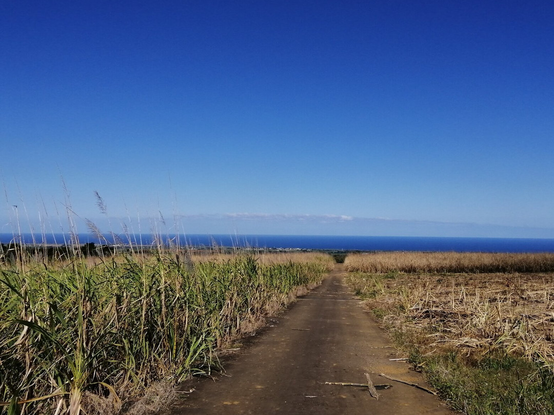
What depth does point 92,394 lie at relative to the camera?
411 cm

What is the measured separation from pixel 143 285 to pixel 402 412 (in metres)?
3.63

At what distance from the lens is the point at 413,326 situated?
30.9 feet

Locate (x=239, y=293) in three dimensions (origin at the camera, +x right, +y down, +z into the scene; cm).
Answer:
(-90, 208, 932)

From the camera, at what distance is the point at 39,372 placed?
379cm

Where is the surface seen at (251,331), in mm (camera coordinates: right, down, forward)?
(-612, 2916, 9086)

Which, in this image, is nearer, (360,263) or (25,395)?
(25,395)

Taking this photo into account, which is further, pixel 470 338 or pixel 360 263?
pixel 360 263

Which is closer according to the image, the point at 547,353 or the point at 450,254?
the point at 547,353

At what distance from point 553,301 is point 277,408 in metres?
9.91

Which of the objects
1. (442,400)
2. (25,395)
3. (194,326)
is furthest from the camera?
(194,326)

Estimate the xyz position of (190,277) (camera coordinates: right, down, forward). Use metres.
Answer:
(-1.51, 1.22, 6.72)

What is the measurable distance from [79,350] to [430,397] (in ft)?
14.0

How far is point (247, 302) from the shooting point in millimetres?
9836

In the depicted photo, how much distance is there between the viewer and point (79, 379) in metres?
3.82

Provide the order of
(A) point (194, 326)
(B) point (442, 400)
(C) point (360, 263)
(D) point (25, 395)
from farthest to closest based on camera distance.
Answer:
(C) point (360, 263)
(A) point (194, 326)
(B) point (442, 400)
(D) point (25, 395)

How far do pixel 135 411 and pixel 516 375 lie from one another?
5.30m

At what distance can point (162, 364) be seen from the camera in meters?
5.23

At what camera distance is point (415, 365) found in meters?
6.33

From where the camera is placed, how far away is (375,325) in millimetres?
10312

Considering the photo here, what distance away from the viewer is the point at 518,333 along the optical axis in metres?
7.17

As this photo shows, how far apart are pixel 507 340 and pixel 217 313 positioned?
17.8 feet

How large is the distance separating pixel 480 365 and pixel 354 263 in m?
37.6
